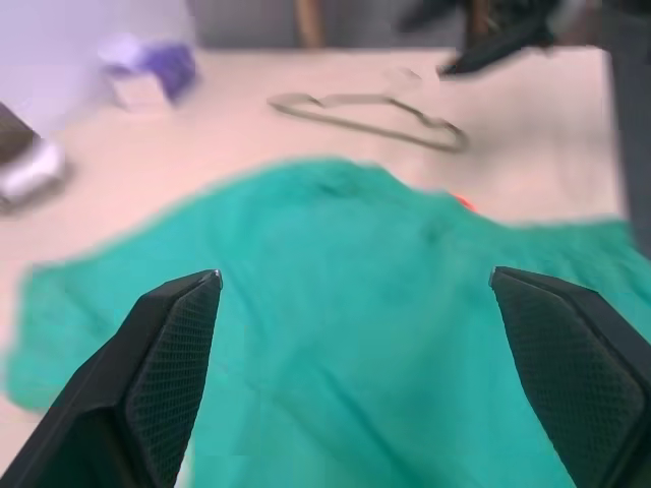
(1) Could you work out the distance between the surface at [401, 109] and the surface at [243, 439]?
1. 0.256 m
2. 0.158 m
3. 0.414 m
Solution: 3. 0.414 m
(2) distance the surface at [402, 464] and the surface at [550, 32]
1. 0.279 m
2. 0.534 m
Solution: 1. 0.279 m
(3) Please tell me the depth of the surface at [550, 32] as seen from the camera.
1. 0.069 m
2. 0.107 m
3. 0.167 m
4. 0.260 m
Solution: 4. 0.260 m
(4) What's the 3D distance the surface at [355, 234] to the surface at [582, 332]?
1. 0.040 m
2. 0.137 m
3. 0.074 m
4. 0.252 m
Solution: 4. 0.252 m
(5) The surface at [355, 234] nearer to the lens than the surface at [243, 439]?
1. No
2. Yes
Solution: 1. No
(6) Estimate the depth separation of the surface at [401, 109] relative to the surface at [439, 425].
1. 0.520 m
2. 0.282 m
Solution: 2. 0.282 m
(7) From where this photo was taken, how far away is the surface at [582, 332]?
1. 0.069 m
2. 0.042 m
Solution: 1. 0.069 m
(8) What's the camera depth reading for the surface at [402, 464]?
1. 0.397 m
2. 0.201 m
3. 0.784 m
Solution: 2. 0.201 m
